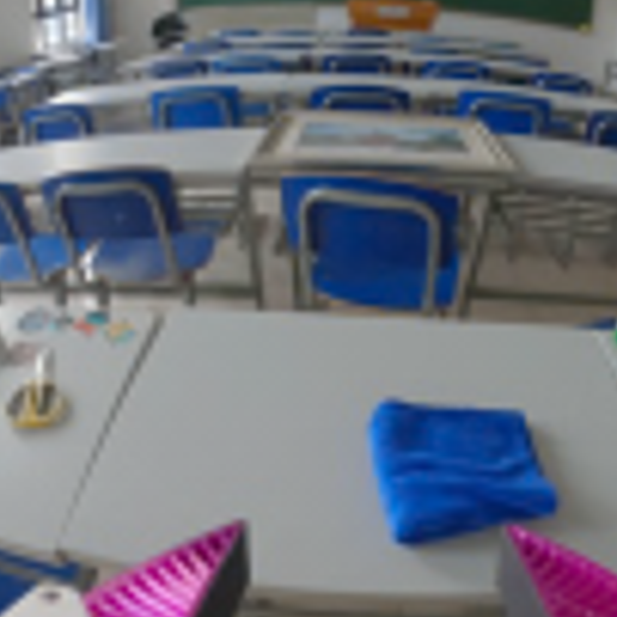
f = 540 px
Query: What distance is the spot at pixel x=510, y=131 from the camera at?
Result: 1.974 m
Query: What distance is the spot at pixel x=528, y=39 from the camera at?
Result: 6.119 m
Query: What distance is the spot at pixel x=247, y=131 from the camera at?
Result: 1.555 m
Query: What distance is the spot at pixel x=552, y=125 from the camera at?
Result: 2.096 m
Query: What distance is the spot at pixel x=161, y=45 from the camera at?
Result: 5.970 m
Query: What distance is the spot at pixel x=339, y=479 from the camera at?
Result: 0.500 m
